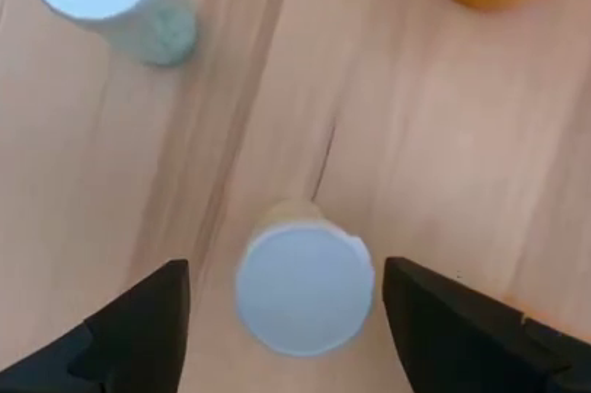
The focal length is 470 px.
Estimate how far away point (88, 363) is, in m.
0.061
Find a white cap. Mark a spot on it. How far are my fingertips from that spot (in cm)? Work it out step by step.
Where the fingertips would meet: pixel (291, 284), depth ≈ 10.9 cm
White cap: pixel (303, 280), depth ≈ 8.6 cm
Forward = object depth − fingertip depth = 8.6 − 10.9 = -2.3 cm
Right of the fingertips ≈ 0.0 cm
Down from the fingertips ≈ -0.5 cm
Distance = √(forward² + right² + down²) = √((-2.3)² + 0.0² + (-0.5)²) = 2.4 cm
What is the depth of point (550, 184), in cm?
14.4
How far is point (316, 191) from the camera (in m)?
0.148
